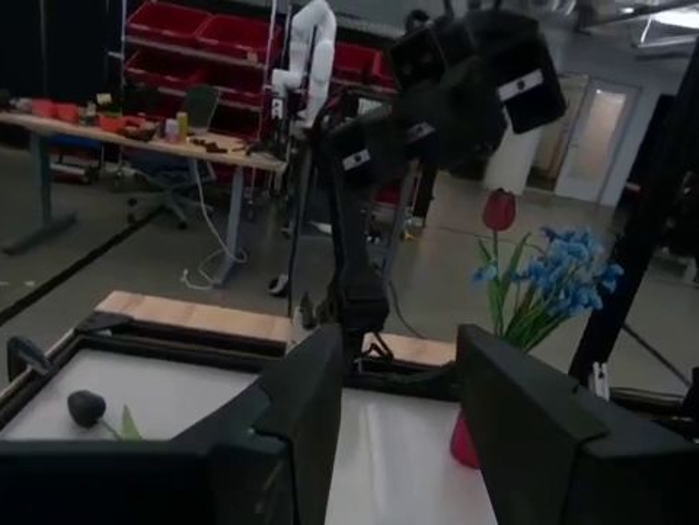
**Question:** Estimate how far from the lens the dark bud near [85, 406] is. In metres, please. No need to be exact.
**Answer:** Roughly 0.5 metres.

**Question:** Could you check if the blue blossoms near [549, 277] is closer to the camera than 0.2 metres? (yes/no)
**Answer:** No

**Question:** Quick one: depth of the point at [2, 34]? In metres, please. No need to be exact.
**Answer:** It's about 3.7 metres away.

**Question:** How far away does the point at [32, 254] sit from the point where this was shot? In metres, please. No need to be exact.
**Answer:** It's 2.9 metres away.

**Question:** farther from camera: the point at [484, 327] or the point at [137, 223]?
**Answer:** The more distant is the point at [137, 223].

